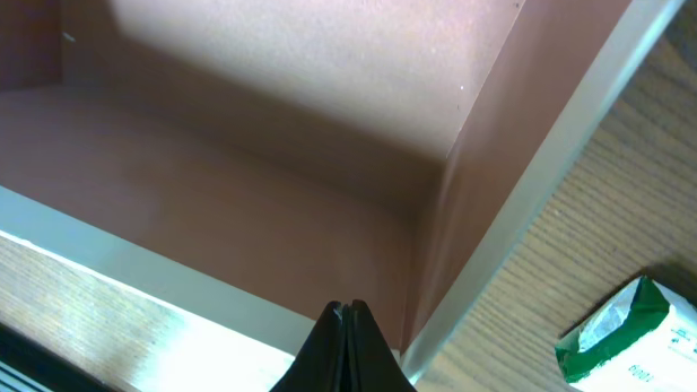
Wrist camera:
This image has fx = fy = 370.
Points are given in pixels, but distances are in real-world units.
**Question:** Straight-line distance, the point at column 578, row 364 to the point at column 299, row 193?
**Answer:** 0.146 meters

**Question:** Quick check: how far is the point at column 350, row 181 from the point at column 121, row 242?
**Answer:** 0.095 meters

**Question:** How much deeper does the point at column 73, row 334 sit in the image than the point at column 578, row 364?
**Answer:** 0.112 meters

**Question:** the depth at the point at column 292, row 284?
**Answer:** 0.128 meters

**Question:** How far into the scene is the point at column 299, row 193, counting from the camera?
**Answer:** 0.167 meters

